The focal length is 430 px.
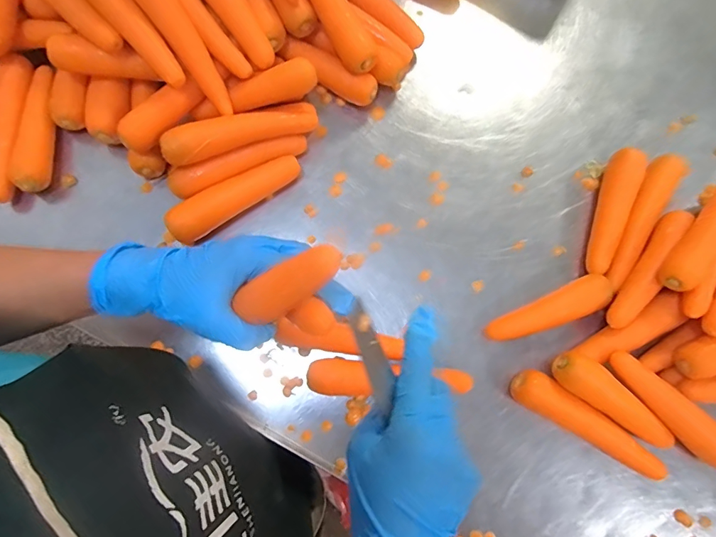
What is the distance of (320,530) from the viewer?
1.533 ft

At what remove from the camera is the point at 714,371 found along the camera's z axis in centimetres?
47.5

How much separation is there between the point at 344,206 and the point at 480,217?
17.7 cm

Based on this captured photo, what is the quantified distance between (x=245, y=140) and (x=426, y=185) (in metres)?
0.236

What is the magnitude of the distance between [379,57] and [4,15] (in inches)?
18.04

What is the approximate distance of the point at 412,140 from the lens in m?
0.588

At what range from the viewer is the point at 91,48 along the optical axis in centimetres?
49.9

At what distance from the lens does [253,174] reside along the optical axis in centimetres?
53.3

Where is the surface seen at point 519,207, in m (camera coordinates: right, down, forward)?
(0.213, -0.080, 0.568)

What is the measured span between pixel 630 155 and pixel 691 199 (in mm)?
107

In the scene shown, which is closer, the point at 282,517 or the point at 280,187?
the point at 282,517

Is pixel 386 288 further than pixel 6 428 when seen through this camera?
Yes

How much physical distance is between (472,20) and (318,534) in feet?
2.318

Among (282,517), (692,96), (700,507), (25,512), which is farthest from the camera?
(692,96)

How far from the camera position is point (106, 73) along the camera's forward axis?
1.726 ft

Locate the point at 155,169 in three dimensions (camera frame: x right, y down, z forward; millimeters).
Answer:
(-253, -124, 541)

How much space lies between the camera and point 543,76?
616mm

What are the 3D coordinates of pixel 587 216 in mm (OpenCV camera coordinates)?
(303, -69, 570)

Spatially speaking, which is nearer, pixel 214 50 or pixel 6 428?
pixel 6 428

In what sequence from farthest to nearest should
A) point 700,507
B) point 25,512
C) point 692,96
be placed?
point 692,96 → point 700,507 → point 25,512

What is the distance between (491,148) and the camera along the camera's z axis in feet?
1.914

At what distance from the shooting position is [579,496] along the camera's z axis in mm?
497

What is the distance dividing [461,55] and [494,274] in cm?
32.6
